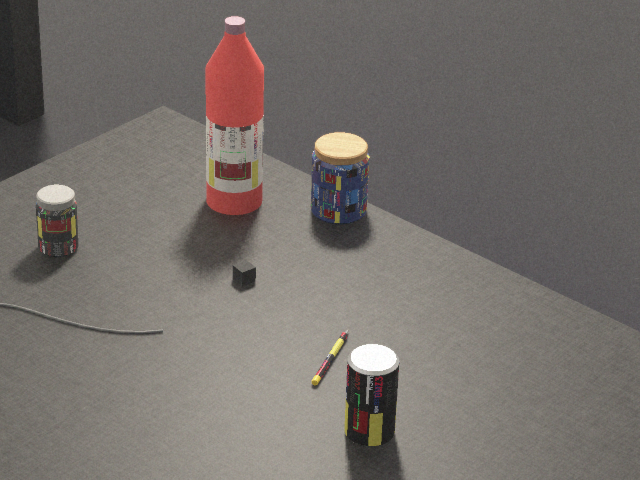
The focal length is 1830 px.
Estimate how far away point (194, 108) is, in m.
5.01
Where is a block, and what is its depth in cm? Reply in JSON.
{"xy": [244, 273], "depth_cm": 266.2}
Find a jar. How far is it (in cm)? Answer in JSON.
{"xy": [57, 221], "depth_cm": 268.3}
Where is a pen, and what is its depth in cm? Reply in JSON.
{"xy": [330, 358], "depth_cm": 251.2}
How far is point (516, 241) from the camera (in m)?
4.48
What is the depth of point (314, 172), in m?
2.80
